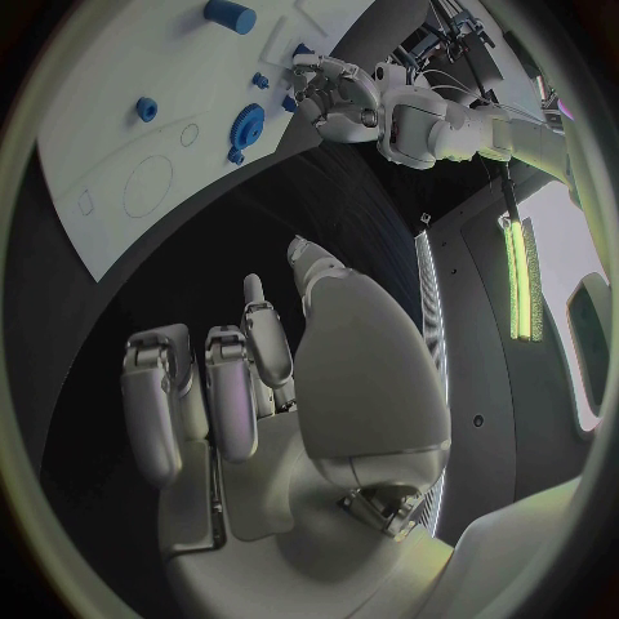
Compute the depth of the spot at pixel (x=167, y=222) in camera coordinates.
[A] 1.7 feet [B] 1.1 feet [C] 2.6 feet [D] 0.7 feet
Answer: D
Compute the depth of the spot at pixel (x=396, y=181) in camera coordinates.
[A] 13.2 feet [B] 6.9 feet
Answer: B
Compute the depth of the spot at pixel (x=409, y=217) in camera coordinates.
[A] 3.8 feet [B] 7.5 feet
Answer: B
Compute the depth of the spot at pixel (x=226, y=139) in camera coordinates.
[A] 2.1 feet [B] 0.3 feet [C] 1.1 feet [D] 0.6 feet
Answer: D
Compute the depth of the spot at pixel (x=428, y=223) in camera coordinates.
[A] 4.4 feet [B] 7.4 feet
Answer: B
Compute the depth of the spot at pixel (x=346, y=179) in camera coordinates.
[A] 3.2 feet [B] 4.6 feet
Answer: B
